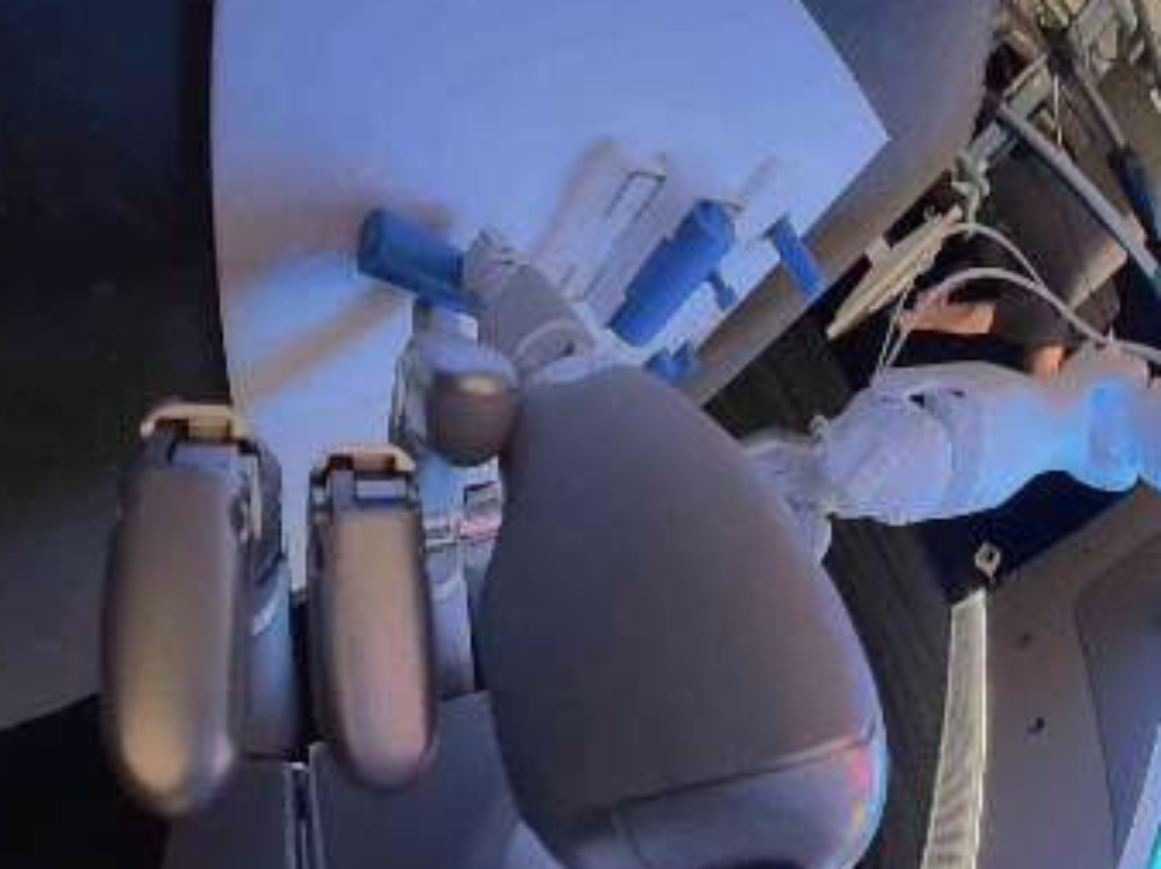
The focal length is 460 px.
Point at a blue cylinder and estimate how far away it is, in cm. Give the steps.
Location: (702, 242)
Endpoints: (619, 332), (726, 215)
Span in pixels = sqrt((726 - 619)^2 + (332 - 215)^2) = 159 px
True span: about 6.1 cm
Distance from the camera = focal length * true span / span in pixels = 460 * 6.1 / 159 = 17.6 cm
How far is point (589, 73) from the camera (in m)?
0.113
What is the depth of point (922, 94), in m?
0.244
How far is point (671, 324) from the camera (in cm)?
30.1
